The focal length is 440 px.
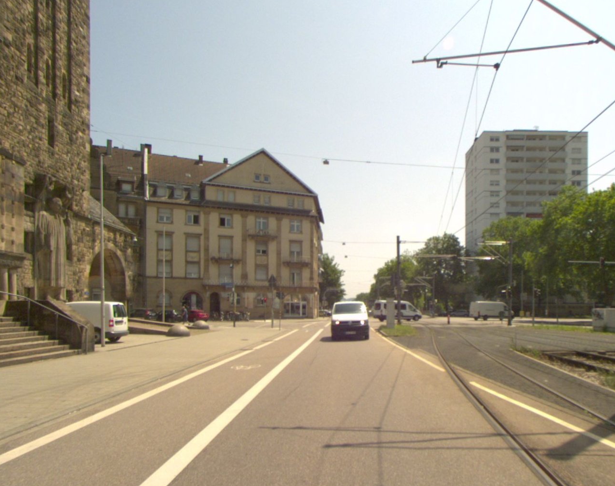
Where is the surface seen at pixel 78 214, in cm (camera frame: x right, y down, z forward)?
(-1286, -138, 2670)

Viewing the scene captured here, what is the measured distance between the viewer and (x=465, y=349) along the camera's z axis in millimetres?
14706

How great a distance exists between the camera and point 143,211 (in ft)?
194

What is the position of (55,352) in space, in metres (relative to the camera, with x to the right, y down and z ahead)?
(-8.00, 3.60, 14.40)

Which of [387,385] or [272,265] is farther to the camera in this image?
[272,265]

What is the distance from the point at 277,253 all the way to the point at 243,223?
6.38 meters

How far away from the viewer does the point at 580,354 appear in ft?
43.8

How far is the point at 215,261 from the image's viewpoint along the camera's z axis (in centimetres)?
6064

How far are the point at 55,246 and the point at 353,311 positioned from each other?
15.6 meters

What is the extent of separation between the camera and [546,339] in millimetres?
18898

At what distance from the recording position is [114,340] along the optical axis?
2051 centimetres

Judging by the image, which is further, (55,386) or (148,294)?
(148,294)

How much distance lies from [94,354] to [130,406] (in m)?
9.22

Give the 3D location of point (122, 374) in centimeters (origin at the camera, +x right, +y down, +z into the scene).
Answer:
(-477, 346, 1144)

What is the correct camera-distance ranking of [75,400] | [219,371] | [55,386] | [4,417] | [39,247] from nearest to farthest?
[4,417], [75,400], [55,386], [219,371], [39,247]

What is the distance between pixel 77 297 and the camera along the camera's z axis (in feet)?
84.9

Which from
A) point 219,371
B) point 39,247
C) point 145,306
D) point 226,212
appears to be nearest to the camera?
point 219,371

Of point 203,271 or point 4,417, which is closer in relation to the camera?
point 4,417

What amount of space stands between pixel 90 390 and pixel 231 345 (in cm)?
1132

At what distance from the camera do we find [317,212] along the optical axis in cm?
7288

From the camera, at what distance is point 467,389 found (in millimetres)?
7679

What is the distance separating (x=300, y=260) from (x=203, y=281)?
45.3ft

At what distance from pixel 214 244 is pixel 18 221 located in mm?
44890
